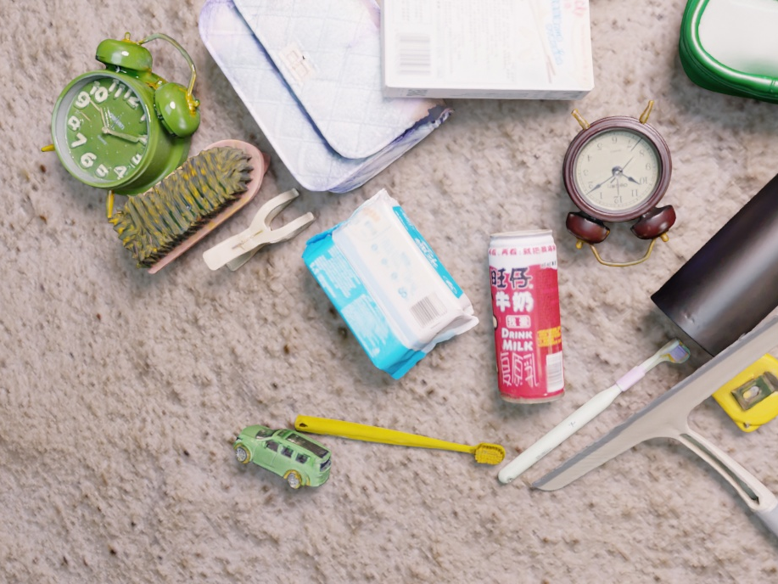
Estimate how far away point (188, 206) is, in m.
0.646
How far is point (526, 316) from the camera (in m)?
0.595
